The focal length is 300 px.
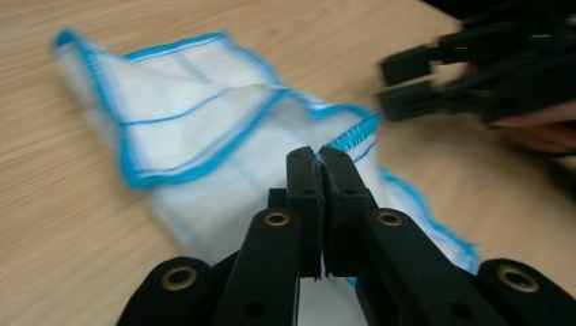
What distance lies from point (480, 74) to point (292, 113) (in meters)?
0.114

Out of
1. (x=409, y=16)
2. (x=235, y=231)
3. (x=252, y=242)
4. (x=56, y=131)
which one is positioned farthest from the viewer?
(x=409, y=16)

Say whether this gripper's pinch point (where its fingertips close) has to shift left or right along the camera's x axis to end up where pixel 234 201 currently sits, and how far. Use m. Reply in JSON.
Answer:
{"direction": "left", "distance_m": 0.040}

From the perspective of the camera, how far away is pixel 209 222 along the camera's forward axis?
160 millimetres

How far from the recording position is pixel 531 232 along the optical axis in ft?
0.643

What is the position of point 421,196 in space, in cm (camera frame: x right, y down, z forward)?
(8.8, 2.2, 19.4)

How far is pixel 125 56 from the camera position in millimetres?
225

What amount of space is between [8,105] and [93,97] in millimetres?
63

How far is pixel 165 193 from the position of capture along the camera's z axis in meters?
0.159

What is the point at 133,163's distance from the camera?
5.99 inches

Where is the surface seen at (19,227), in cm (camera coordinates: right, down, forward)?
(-13.3, 3.2, 14.5)

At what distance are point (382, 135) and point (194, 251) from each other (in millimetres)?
157

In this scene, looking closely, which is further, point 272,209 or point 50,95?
point 50,95

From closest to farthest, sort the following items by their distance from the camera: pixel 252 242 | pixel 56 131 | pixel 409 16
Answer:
pixel 252 242, pixel 56 131, pixel 409 16

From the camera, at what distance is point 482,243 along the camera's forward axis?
18.4 cm

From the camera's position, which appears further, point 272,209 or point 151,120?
point 151,120

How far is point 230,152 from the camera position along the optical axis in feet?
0.568

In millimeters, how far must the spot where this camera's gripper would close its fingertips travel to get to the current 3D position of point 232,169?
72

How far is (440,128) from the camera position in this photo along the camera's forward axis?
0.798 feet

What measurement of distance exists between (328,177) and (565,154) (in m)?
0.225

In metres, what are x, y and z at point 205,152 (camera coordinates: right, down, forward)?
(-0.047, -0.006, 0.169)

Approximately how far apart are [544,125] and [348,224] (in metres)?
0.201

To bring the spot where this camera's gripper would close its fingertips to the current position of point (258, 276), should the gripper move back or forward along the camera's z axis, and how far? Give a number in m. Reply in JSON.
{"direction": "back", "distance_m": 0.058}

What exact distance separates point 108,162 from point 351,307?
15.8 centimetres

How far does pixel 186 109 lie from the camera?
7.44 inches

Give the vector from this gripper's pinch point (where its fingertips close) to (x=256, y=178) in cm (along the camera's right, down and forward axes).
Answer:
(-2.8, 0.2, 6.0)

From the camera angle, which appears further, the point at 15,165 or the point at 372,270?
the point at 15,165
